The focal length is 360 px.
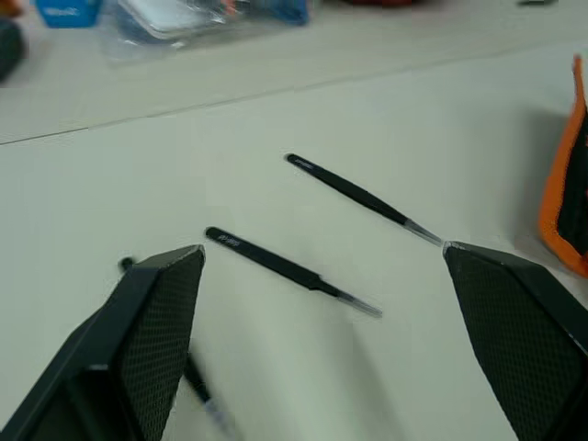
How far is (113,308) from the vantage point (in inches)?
2.48

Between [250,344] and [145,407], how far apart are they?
113mm

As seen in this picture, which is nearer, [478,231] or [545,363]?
[545,363]

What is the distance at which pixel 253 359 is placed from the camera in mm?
167

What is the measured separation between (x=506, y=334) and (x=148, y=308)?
0.070 m

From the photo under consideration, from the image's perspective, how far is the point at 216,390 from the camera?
158 mm

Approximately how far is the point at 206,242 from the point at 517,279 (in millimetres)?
174

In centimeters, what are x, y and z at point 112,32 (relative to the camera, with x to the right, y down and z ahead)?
(-18.3, -18.9, 36.1)

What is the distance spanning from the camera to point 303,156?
0.262 metres

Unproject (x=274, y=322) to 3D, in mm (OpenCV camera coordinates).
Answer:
(-10, 51, 180)

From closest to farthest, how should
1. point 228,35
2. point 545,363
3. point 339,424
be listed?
point 545,363
point 339,424
point 228,35

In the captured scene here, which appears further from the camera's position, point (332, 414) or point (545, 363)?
point (332, 414)

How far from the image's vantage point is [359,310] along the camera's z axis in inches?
7.18

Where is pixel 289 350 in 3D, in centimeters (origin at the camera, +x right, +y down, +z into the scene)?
(-0.2, 6.2, 17.0)

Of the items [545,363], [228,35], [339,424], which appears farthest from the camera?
[228,35]

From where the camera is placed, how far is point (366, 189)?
0.782 ft

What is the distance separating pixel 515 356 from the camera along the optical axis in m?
0.070

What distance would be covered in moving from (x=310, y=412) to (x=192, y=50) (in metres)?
0.369

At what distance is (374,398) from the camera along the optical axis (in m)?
0.154

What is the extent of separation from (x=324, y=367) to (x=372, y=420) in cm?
2.9

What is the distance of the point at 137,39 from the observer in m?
0.350

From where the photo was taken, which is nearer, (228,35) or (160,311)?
(160,311)

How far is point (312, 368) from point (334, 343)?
0.63 inches
